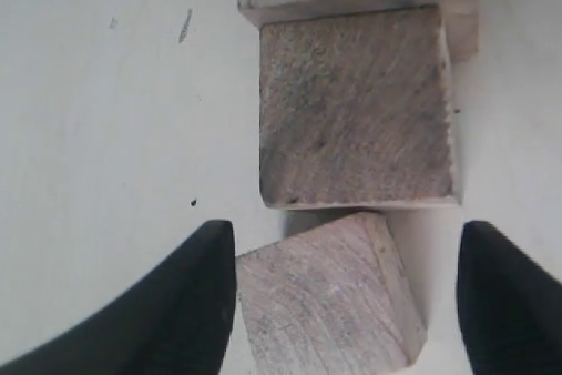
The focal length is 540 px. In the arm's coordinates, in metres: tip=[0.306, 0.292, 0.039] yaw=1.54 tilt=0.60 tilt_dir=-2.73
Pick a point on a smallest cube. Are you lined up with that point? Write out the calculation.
Smallest cube: pixel (333, 321)
Going straight down, the gripper lands at: (371, 256)
Offset right in the image ≈ -0.010 m
Offset up in the image ≈ -0.016 m
Image right, in the arm's axes = (cos(yaw), sin(yaw)) = (cos(1.54), sin(1.54)) = (0.031, 1.000)
Image up, in the arm's axes = (-sin(yaw), cos(yaw)) = (-1.000, 0.031)
Move = offset right * image right + offset up * image up = -0.010 * (0.031, 1.000) + (-0.016) * (-1.000, 0.031) = (0.016, -0.010) m
Target = tip + move = (0.306, 0.292) + (0.016, -0.010) = (0.322, 0.282) m
Distance to move = sqrt(0.016^2 + (-0.010)^2) = 0.019 m
Lined up (within 0.02 m)? 0.019 < 0.02, so yes
